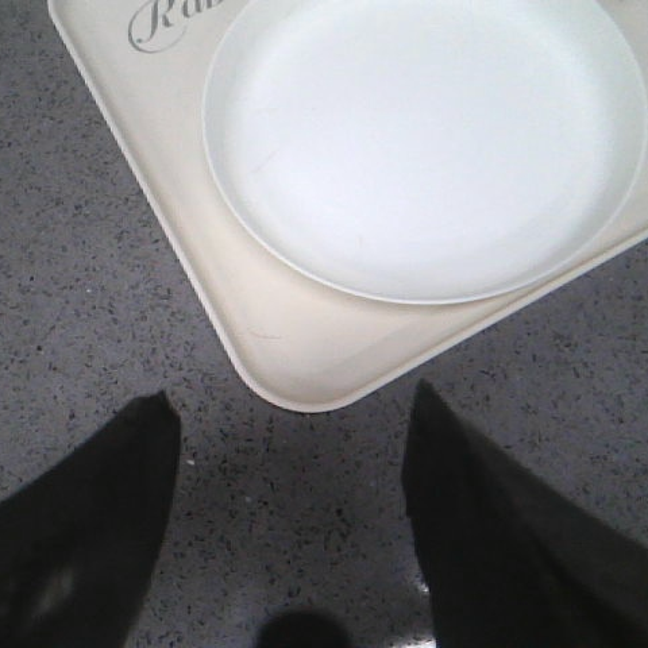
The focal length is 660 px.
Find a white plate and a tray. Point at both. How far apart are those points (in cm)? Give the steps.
White plate: pixel (423, 151), depth ~ 29.4 cm
Tray: pixel (309, 344), depth ~ 26.8 cm
Offset across the image ~ 9.8 cm
Depth offset = 29.4 - 26.8 = 2.6 cm
Straight-line distance = sqrt(offset across the image**2 + depth offset**2) = sqrt(9.8**2 + 2.6**2) = 10.1 cm
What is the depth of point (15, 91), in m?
0.327
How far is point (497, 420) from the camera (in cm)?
25.1
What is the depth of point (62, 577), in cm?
7.6
